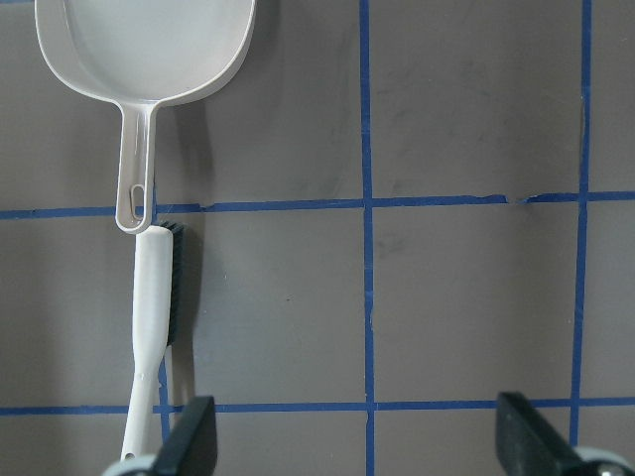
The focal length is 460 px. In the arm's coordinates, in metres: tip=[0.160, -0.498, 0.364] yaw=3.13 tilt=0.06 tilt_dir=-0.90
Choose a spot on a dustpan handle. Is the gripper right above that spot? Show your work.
Dustpan handle: pixel (135, 187)
Going straight down, the gripper lands at: (343, 273)
Error right in the image ≈ -0.208 m
Error up in the image ≈ 0.098 m
Image right, in the arm's axes = (cos(yaw), sin(yaw)) = (cos(3.13), sin(3.13)) = (-1.000, 0.012)
Image up, in the arm's axes = (-sin(yaw), cos(yaw)) = (-0.012, -1.000)
Move = error right × image right + error up × image up = -0.208 × (-1.000, 0.012) + 0.098 × (-0.012, -1.000) = (0.207, -0.100) m
Target = tip + move = (0.160, -0.498) + (0.207, -0.100) = (0.367, -0.598) m
Length of the move = √(0.207² + (-0.100)²) = 0.230 m
Lined up (within 0.02 m)? 0.230 ≥ 0.02, so no
